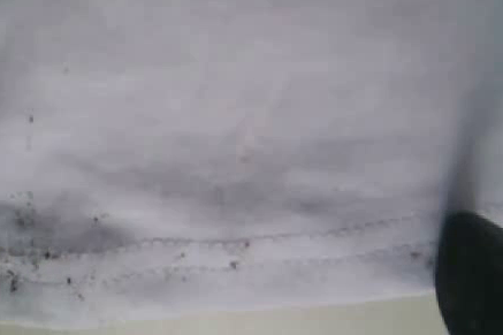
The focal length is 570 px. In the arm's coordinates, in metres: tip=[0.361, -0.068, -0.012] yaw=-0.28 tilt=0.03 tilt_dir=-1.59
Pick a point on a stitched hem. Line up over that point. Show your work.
Stitched hem: at (229, 261)
Where the gripper would land: (213, 243)
Gap right in the image ≈ 0.004 m
Gap up in the image ≈ -0.005 m
Image right, in the arm's axes = (cos(yaw), sin(yaw)) = (cos(-0.28), sin(-0.28)) = (0.961, -0.276)
Image up, in the arm's axes = (-sin(yaw), cos(yaw)) = (0.276, 0.961)
Move = gap right × image right + gap up × image up = 0.004 × (0.961, -0.276) + (-0.005) × (0.276, 0.961) = (0.002, -0.006) m
Goal = tip + move = (0.361, -0.068) + (0.002, -0.006) = (0.363, -0.074) m
Distance to move = √(0.002² + (-0.006)²) = 0.006 m
Lined up already (within 0.02 m)? 0.006 < 0.02, so yes
